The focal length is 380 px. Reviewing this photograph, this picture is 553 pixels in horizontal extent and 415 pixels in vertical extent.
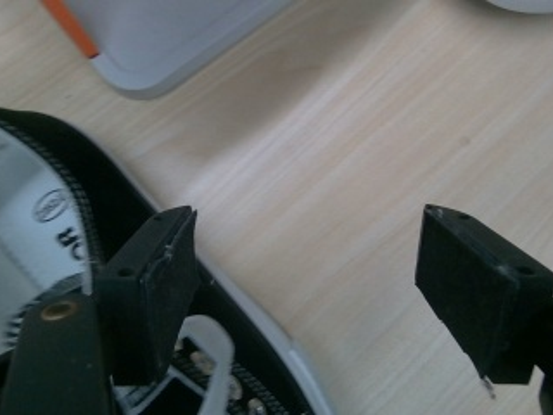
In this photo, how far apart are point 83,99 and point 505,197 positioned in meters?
0.240

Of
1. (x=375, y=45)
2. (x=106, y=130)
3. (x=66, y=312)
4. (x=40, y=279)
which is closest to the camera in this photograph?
(x=66, y=312)

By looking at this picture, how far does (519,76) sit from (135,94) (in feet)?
0.729

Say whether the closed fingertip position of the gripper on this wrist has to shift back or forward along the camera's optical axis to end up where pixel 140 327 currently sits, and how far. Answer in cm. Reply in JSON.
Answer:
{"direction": "back", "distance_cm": 4.4}

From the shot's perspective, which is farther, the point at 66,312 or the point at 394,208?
the point at 394,208

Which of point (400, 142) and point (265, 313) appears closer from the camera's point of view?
point (265, 313)

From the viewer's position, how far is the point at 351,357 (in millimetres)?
196

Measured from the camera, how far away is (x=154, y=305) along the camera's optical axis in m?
0.072

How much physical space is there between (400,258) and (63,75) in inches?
8.18

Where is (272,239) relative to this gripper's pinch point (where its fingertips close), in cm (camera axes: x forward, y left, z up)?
(8.6, 1.0, -0.9)

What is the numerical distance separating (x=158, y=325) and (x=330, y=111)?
0.549 ft

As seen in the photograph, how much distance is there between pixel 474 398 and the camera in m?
0.198

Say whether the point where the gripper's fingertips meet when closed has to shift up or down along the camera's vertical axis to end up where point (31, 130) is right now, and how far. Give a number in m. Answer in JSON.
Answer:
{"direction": "up", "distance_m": 0.037}

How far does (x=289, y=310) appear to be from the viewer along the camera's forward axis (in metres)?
0.196

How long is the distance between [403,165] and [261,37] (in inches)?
4.26

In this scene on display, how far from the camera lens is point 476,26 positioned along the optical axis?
0.741ft

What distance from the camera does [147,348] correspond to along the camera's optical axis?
71mm

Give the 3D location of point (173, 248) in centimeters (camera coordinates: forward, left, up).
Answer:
(8.3, 2.3, -0.9)

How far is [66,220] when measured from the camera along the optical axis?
0.172 metres

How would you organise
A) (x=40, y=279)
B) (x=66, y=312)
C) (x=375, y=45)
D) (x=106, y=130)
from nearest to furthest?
1. (x=66, y=312)
2. (x=40, y=279)
3. (x=106, y=130)
4. (x=375, y=45)

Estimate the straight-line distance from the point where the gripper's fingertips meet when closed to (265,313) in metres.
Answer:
0.092

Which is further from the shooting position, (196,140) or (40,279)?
(196,140)

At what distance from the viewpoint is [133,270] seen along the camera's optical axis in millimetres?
70

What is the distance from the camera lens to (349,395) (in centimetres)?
19.4

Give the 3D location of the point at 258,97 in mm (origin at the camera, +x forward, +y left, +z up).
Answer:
(209, 10, 61)

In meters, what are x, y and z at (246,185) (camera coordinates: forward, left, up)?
(0.202, 0.016, 0.012)

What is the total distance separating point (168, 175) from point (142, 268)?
0.136m
